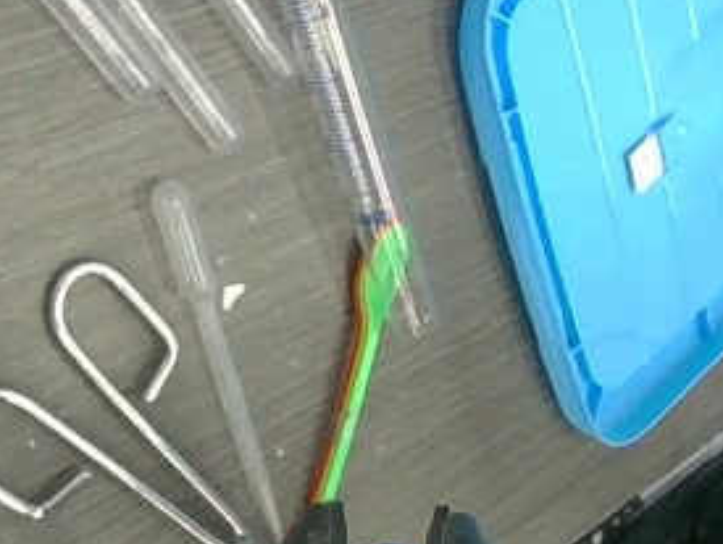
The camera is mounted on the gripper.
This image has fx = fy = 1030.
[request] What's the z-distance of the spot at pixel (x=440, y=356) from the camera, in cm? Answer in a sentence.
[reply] The camera sees the spot at pixel (x=440, y=356) at a depth of 42.5 centimeters.
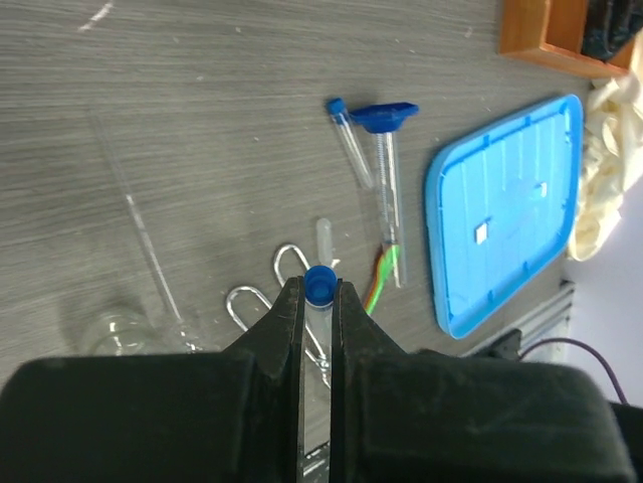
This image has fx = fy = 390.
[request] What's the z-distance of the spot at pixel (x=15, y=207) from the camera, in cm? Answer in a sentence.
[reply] The camera sees the spot at pixel (x=15, y=207) at a depth of 20.7 centimeters.
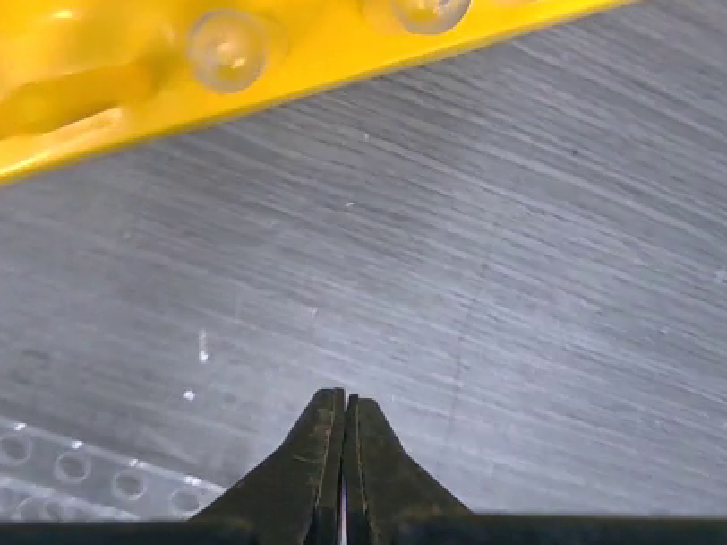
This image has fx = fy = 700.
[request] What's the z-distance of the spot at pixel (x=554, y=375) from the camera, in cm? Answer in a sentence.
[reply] The camera sees the spot at pixel (x=554, y=375) at a depth of 22.6 centimeters.
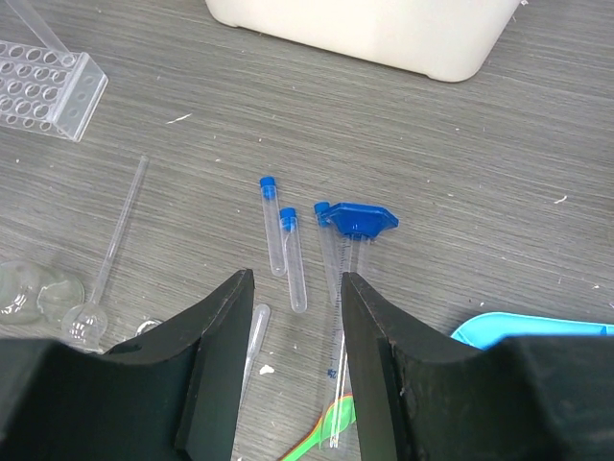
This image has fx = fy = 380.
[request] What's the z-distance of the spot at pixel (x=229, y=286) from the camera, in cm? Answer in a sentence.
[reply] The camera sees the spot at pixel (x=229, y=286) at a depth of 12.5 centimeters.
